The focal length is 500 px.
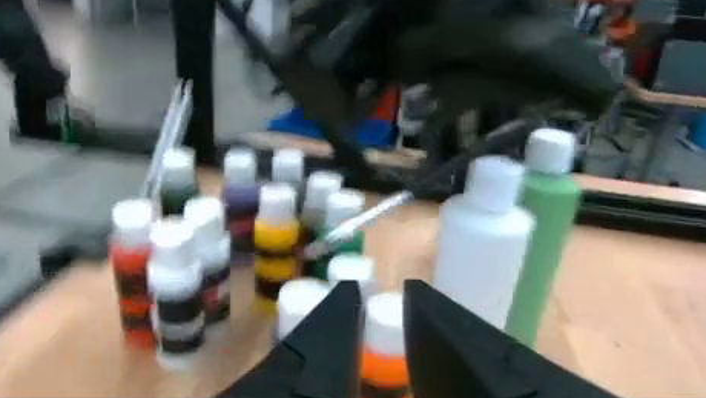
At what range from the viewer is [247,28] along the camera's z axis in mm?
567

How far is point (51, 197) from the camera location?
2.325 metres

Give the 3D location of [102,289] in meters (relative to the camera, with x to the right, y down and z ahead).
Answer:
(-0.208, 0.075, 0.399)

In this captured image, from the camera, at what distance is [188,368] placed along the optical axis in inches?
12.82

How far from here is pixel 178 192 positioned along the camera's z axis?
1.332 feet

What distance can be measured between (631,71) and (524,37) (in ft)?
6.996

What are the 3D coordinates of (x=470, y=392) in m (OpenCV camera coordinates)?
(0.016, 0.026, 0.066)

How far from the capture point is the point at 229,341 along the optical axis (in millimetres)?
356

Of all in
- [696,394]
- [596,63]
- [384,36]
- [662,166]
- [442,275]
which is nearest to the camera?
[596,63]

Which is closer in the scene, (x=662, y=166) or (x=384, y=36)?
(x=384, y=36)

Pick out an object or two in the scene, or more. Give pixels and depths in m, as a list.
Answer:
- taller green bottle [548, 228]: 0.323 m

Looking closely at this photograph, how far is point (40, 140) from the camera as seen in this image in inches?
26.60

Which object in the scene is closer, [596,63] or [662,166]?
[596,63]

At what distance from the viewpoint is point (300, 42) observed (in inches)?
9.01

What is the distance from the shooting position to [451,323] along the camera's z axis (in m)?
0.082

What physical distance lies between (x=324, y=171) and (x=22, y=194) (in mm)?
2303

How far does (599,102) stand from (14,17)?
26.78 inches
